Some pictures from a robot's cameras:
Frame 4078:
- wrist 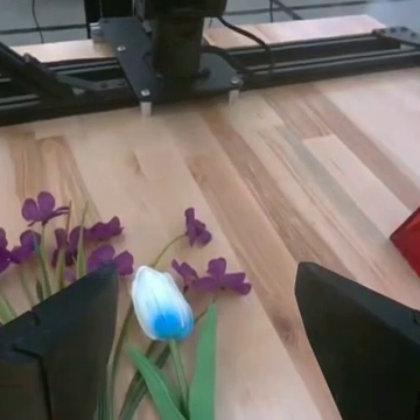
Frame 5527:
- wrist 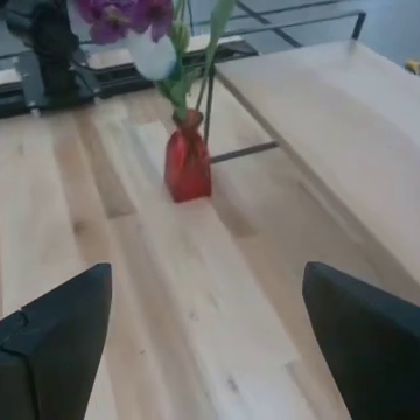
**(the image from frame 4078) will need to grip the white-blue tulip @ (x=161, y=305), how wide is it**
32 millimeters

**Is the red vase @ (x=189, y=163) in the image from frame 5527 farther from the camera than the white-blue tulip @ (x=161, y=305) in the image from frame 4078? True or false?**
true

